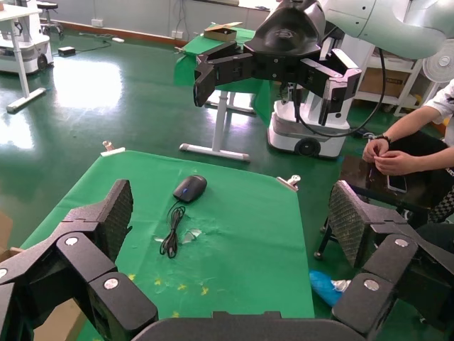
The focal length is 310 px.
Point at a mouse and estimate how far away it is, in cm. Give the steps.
Pixel: (190, 189)
Opposite edges: (178, 201), (202, 176)
Size in pixels = √((202 - 178)² + (201 - 176)²) = 35 px
Physical size ≈ 9.5 cm
Depth = focal length · physical size / size in pixels = 310 · 9.5 / 35 = 84.1 cm
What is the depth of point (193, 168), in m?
0.928
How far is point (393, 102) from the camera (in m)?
3.230
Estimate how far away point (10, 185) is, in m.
1.793
